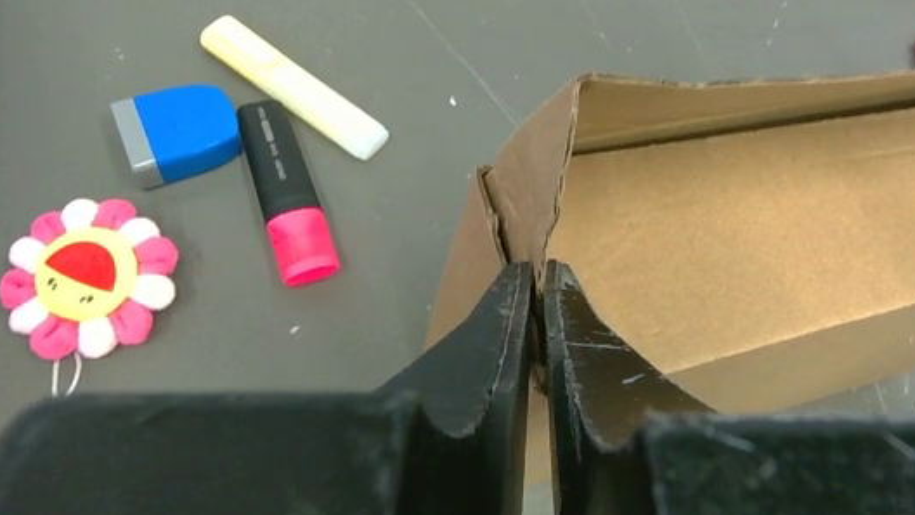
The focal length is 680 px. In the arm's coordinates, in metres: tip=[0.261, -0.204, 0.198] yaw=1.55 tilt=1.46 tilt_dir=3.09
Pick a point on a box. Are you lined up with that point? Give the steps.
Box: pixel (791, 240)
Where the gripper would land if lowered vertically: (536, 280)
Error right in the image ~ 0.074 m
Error up in the image ~ 0.025 m
Image right, in the arm's axes = (cos(yaw), sin(yaw)) = (cos(1.55), sin(1.55)) = (0.021, 1.000)
Image up, in the arm's axes = (-sin(yaw), cos(yaw)) = (-1.000, 0.021)
Move = error right * image right + error up * image up = 0.074 * (0.021, 1.000) + 0.025 * (-1.000, 0.021) = (-0.023, 0.075) m
New position = tip + move = (0.261, -0.204) + (-0.023, 0.075) = (0.238, -0.129) m
Distance to move = sqrt((-0.023)**2 + 0.075**2) = 0.078 m
Lined up (within 0.02 m)? 0.078 >= 0.02, so no
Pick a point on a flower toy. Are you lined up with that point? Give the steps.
Flower toy: pixel (85, 286)
Where the gripper would land if lowered vertically: (536, 280)
Error right in the image ~ -0.156 m
Error up in the image ~ 0.056 m
Image right, in the arm's axes = (cos(yaw), sin(yaw)) = (cos(1.55), sin(1.55)) = (0.021, 1.000)
Image up, in the arm's axes = (-sin(yaw), cos(yaw)) = (-1.000, 0.021)
Move = error right * image right + error up * image up = -0.156 * (0.021, 1.000) + 0.056 * (-1.000, 0.021) = (-0.059, -0.155) m
New position = tip + move = (0.261, -0.204) + (-0.059, -0.155) = (0.202, -0.359) m
Distance to move = sqrt((-0.059)**2 + (-0.155)**2) = 0.166 m
Lined up (within 0.02 m)? 0.166 >= 0.02, so no
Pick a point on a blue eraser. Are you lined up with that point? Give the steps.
Blue eraser: pixel (179, 130)
Where the gripper would land if lowered vertically: (536, 280)
Error right in the image ~ -0.141 m
Error up in the image ~ 0.139 m
Image right, in the arm's axes = (cos(yaw), sin(yaw)) = (cos(1.55), sin(1.55)) = (0.021, 1.000)
Image up, in the arm's axes = (-sin(yaw), cos(yaw)) = (-1.000, 0.021)
Move = error right * image right + error up * image up = -0.141 * (0.021, 1.000) + 0.139 * (-1.000, 0.021) = (-0.142, -0.138) m
New position = tip + move = (0.261, -0.204) + (-0.142, -0.138) = (0.119, -0.342) m
Distance to move = sqrt((-0.142)**2 + (-0.138)**2) = 0.198 m
Lined up (within 0.02 m)? 0.198 >= 0.02, so no
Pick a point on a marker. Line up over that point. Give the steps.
Marker: pixel (298, 228)
Where the gripper would land if lowered vertically: (536, 280)
Error right in the image ~ -0.076 m
Error up in the image ~ 0.096 m
Image right, in the arm's axes = (cos(yaw), sin(yaw)) = (cos(1.55), sin(1.55)) = (0.021, 1.000)
Image up, in the arm's axes = (-sin(yaw), cos(yaw)) = (-1.000, 0.021)
Move = error right * image right + error up * image up = -0.076 * (0.021, 1.000) + 0.096 * (-1.000, 0.021) = (-0.098, -0.074) m
New position = tip + move = (0.261, -0.204) + (-0.098, -0.074) = (0.163, -0.278) m
Distance to move = sqrt((-0.098)**2 + (-0.074)**2) = 0.123 m
Lined up before moving (within 0.02 m)? 0.123 >= 0.02, so no
